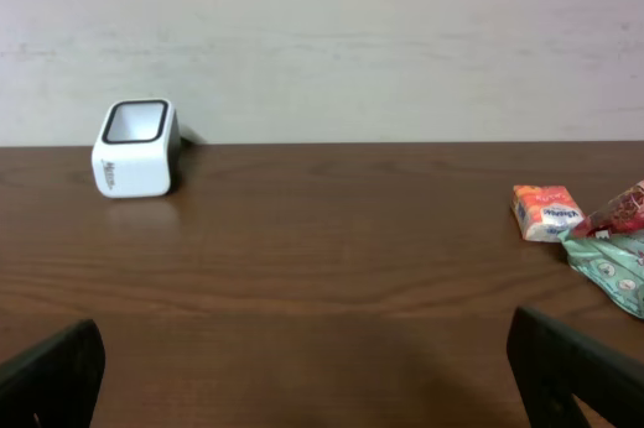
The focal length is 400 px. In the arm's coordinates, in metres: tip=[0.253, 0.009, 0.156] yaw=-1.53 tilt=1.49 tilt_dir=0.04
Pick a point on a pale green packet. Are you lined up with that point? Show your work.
Pale green packet: pixel (643, 272)
Spot straight below the gripper: below the image
Offset right in the image ≈ 0.266 m
Offset up in the image ≈ 0.180 m
Image right, in the arm's axes = (cos(yaw), sin(yaw)) = (cos(-1.53), sin(-1.53)) = (0.041, -0.999)
Image up, in the arm's axes = (-sin(yaw), cos(yaw)) = (0.999, 0.041)
Move = offset right * image right + offset up * image up = 0.266 * (0.041, -0.999) + 0.180 * (0.999, 0.041) = (0.191, -0.258) m
Goal = tip + move = (0.253, 0.009) + (0.191, -0.258) = (0.444, -0.249) m
Length of the move = sqrt(0.191^2 + (-0.258)^2) = 0.321 m
Lined up (within 0.02 m)? 0.321 >= 0.02, so no
